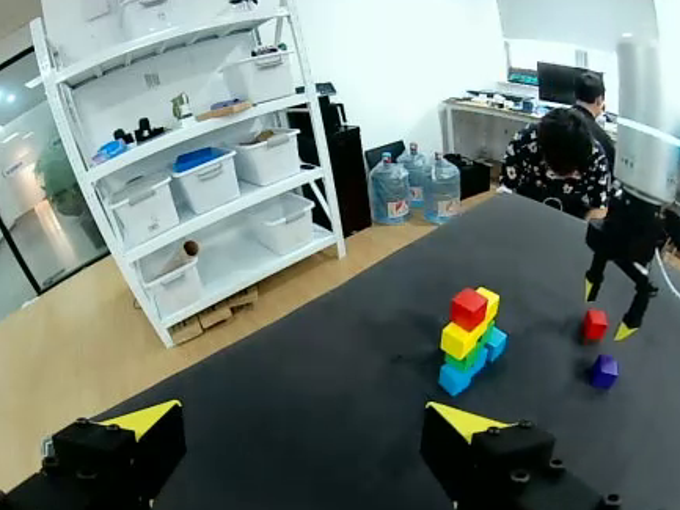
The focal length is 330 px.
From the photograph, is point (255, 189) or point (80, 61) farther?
point (255, 189)

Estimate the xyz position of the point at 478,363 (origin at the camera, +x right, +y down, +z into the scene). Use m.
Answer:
(0.174, 0.129, 0.369)

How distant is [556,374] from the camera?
0.349 m

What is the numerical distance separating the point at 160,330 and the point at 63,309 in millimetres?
1295

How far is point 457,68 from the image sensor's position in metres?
2.479

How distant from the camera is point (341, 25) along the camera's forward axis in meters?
1.837

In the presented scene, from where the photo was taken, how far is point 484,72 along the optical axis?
2663 mm

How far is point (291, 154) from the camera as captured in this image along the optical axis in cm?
156.9

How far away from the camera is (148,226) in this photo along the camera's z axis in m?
1.257

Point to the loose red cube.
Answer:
[594,324]

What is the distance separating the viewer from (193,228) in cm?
136.5

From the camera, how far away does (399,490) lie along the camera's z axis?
0.268 metres

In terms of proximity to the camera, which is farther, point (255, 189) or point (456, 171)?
point (456, 171)

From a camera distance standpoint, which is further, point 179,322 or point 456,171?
point 456,171

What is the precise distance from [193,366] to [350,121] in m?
2.054

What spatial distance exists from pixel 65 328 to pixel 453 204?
278.4 cm

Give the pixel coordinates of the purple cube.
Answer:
(603, 371)

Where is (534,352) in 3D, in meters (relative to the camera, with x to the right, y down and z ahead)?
(0.274, 0.125, 0.387)

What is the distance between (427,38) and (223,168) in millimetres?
2054
